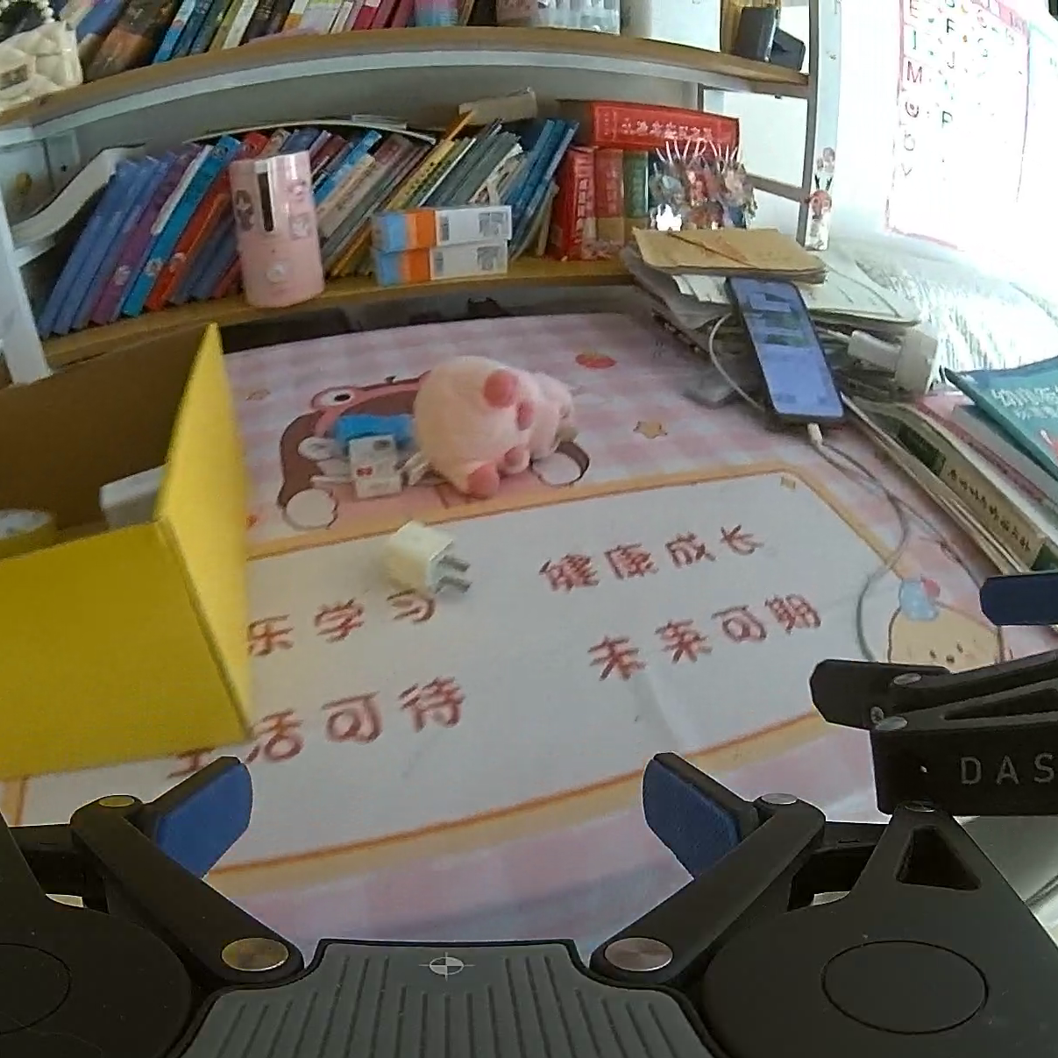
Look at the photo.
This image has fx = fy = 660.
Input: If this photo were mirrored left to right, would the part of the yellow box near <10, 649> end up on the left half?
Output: no
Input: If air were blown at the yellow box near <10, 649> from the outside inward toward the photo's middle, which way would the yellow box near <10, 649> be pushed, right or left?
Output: right
